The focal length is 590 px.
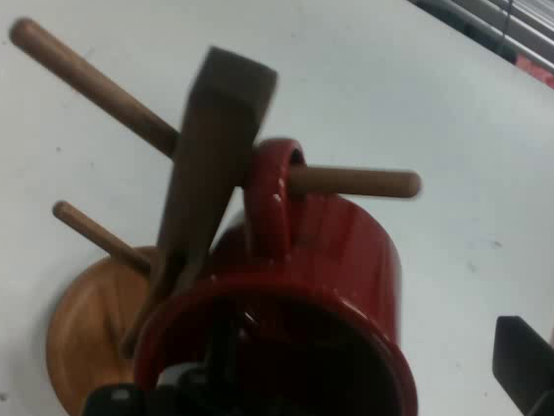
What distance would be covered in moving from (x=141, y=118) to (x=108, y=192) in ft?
1.017

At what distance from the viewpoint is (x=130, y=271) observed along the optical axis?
44.2cm

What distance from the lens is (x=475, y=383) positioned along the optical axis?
0.496m

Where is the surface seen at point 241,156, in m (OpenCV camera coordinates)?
(-0.011, -0.016, 0.182)

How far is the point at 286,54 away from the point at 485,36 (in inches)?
15.54

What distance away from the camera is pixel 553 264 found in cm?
57.5

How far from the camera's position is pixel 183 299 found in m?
0.193

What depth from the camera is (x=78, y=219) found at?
292 mm

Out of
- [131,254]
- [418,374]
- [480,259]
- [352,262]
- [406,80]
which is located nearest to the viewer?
[352,262]

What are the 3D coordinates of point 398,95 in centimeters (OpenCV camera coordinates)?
(12.7, -11.7, 62.2)

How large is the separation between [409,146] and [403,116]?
37mm

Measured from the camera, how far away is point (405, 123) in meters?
0.607

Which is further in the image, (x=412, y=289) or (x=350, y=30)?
(x=350, y=30)

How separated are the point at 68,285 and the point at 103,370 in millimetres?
74

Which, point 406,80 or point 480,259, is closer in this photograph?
point 480,259

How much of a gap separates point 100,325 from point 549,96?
0.546 m

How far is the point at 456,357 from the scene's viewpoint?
1.648 ft

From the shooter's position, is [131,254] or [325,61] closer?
[131,254]

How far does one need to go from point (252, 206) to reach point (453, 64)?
536mm

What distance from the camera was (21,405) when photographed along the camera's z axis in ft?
1.312

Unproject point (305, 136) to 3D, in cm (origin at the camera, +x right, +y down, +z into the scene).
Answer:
(2.7, -6.8, 56.7)

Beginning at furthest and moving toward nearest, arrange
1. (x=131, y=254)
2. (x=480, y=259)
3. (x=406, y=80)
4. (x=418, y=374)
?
(x=406, y=80)
(x=480, y=259)
(x=418, y=374)
(x=131, y=254)

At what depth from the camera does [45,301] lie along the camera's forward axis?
436 millimetres
